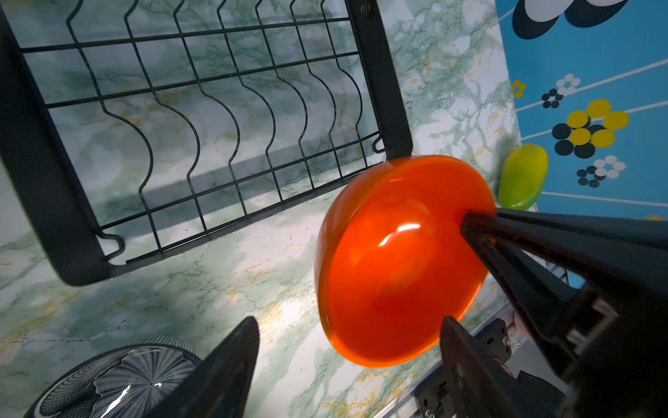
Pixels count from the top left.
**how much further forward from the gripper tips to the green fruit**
30.0 cm

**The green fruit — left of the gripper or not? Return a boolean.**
false

